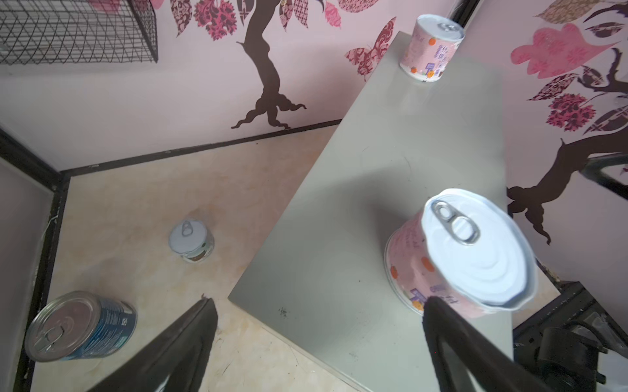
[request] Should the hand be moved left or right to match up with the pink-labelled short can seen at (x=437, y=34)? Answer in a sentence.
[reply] To bring the tool in line with the pink-labelled short can seen at (x=437, y=34), nudge it right.
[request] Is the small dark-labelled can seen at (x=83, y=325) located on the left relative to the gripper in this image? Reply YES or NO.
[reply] YES.
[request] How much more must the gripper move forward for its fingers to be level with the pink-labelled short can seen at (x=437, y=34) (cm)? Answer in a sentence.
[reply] The pink-labelled short can seen at (x=437, y=34) lies ahead of the gripper tips, along the gripper axis, by 31.1 centimetres.
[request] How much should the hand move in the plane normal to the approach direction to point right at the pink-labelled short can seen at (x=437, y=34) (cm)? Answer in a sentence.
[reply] The alignment correction needed for the pink-labelled short can seen at (x=437, y=34) in the gripper's frame is 17.7 centimetres to the right and 12.9 centimetres up.
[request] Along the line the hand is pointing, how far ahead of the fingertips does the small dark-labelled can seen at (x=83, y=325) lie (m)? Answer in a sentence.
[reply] The approach depth from the fingertips to the small dark-labelled can seen at (x=83, y=325) is about 0.149 metres.
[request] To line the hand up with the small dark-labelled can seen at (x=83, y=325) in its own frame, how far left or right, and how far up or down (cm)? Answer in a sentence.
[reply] To line the gripper up with the small dark-labelled can seen at (x=83, y=325) in its own frame, it should move 34.6 centimetres to the left and 23.4 centimetres down.
